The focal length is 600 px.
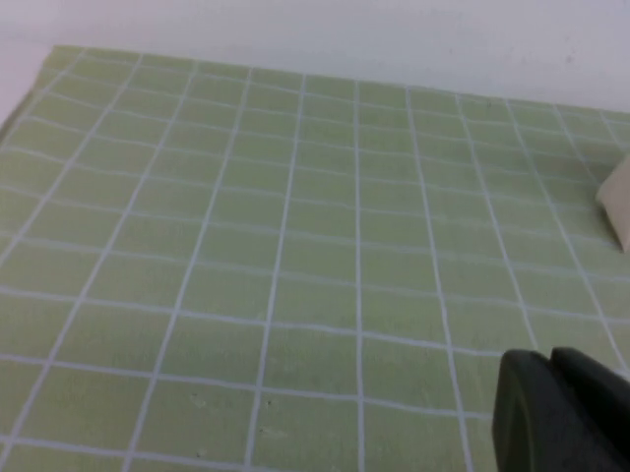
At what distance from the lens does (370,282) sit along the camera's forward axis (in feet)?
1.134

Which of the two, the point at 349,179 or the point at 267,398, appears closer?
the point at 267,398

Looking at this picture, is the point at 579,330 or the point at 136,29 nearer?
the point at 579,330

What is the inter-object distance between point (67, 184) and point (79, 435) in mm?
177

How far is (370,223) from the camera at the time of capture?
389mm

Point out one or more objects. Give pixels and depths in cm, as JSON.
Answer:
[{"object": "pencil case", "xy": [617, 202], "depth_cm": 41.6}]

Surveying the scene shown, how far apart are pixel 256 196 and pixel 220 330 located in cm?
12.0

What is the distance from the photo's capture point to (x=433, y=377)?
30.0 centimetres

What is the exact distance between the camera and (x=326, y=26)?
542 mm

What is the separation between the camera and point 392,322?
324 millimetres

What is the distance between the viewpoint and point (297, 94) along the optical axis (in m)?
0.516

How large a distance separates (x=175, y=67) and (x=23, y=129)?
155 mm

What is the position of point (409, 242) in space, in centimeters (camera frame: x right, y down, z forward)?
(6.2, -0.4, 38.1)

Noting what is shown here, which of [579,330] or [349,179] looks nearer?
[579,330]

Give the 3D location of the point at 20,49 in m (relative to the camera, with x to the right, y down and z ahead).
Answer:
(-0.239, -0.164, 0.494)

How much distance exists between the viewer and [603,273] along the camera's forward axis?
39.0 cm

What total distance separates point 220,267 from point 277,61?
0.293 meters

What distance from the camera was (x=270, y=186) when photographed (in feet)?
1.323
